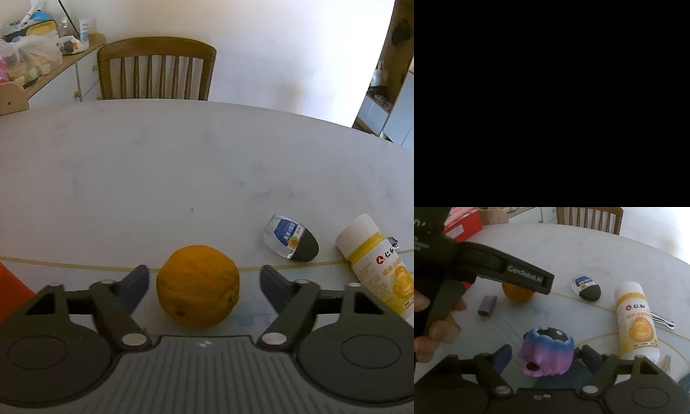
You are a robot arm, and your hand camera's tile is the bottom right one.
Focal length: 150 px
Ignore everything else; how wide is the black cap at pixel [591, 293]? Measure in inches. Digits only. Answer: 0.9
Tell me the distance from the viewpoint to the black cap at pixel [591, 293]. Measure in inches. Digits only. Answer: 8.2
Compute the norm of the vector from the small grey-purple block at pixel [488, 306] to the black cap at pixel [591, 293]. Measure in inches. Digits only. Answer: 6.1
